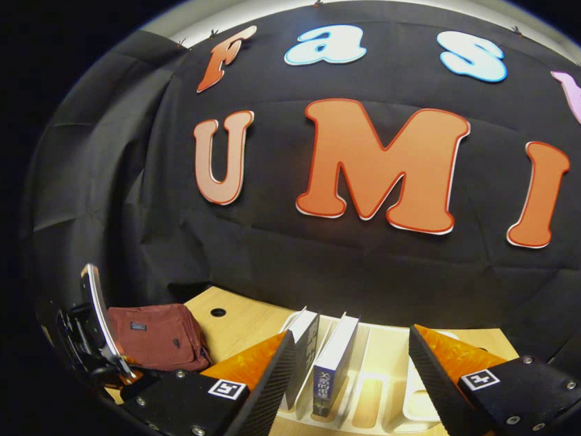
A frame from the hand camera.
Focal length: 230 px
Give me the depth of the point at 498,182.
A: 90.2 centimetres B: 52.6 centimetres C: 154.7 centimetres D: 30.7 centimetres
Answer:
D
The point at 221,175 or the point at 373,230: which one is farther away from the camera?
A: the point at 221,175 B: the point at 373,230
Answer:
A
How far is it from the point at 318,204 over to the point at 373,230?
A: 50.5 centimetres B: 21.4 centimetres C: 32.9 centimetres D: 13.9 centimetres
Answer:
D
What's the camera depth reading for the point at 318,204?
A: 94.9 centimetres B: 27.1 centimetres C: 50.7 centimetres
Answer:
C
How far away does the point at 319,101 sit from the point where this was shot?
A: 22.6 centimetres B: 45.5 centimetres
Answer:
B
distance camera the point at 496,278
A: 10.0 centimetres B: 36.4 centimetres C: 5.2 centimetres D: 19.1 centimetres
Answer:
B
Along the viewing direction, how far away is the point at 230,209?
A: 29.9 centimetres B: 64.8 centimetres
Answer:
B
